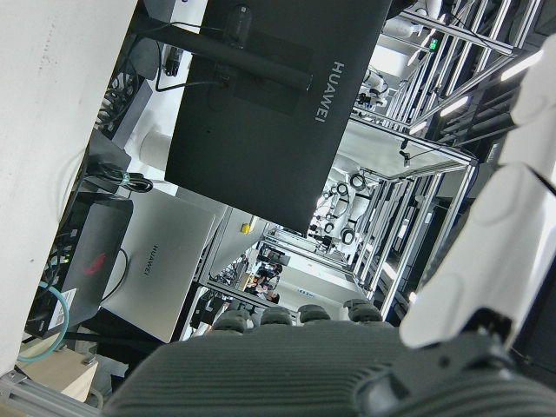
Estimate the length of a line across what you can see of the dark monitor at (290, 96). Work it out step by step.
True size ≈ 31.2 cm
Edges: (192, 60), (347, 117)
Size in the image = sqrt((347 - 192)^2 + (117 - 60)^2) = 165 px
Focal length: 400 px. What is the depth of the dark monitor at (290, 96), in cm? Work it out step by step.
Distance from the camera = focal length * true size / size in the image = 400 * 31.2 / 165 = 75.6 cm
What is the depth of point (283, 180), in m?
0.76
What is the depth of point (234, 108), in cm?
75.6
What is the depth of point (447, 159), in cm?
229.0
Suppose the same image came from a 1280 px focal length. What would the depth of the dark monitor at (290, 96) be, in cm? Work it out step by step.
Distance from the camera = focal length * true size / size in the image = 1280 * 31.2 / 165 = 242.0 cm
